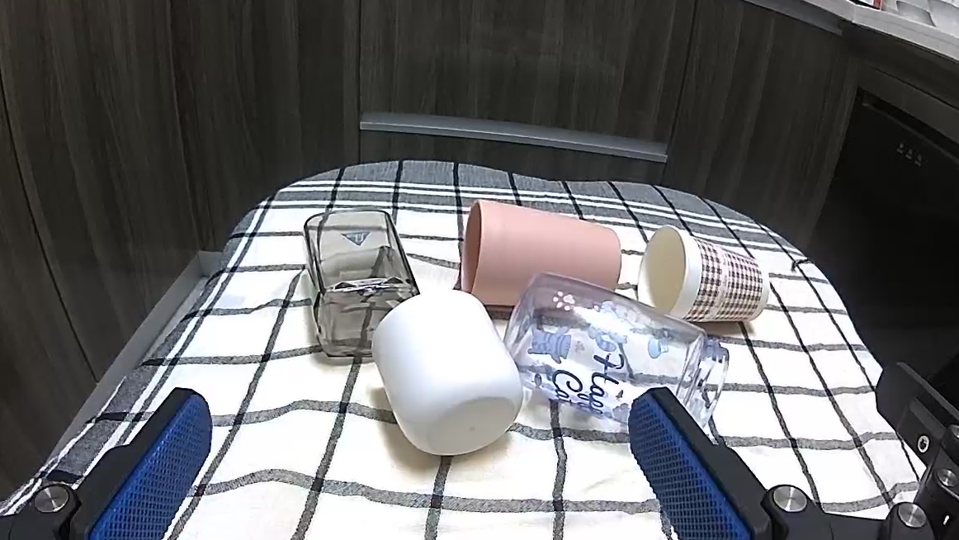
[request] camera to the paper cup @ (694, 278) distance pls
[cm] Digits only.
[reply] 31.8
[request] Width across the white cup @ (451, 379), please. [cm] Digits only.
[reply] 6.3
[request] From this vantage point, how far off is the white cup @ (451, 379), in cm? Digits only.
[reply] 22.6
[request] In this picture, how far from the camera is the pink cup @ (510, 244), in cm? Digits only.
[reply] 33.2
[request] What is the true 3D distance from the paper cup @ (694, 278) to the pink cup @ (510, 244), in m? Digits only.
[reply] 0.135
